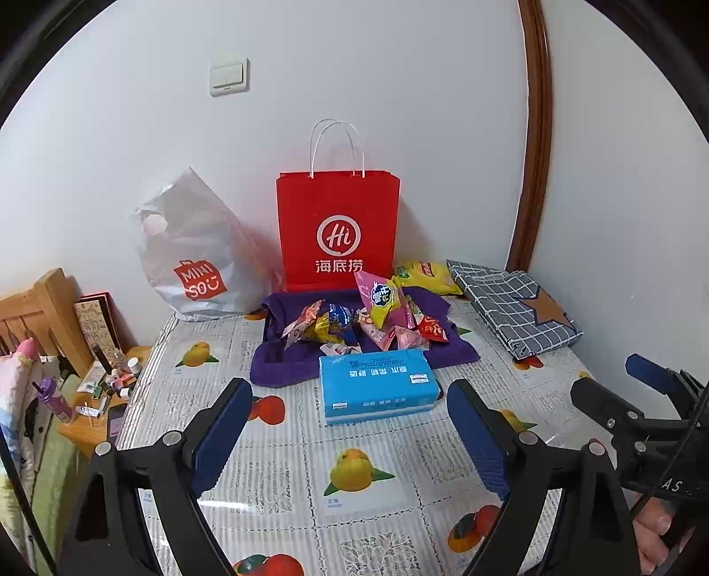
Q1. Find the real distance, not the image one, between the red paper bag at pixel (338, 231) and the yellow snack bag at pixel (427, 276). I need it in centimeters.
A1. 25.2 centimetres

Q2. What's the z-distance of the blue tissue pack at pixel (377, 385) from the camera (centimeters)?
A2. About 34.0 centimetres.

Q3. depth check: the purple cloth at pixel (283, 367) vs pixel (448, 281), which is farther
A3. pixel (448, 281)

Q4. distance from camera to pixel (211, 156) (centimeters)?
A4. 48.1 centimetres from the camera.

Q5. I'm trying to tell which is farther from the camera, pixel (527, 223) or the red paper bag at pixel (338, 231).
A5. It's pixel (527, 223).

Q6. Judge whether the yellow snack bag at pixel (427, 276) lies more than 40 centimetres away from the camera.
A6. Yep

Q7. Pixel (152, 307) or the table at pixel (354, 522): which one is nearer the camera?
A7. Closer: the table at pixel (354, 522)

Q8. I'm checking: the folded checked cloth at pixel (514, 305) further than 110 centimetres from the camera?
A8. Nope

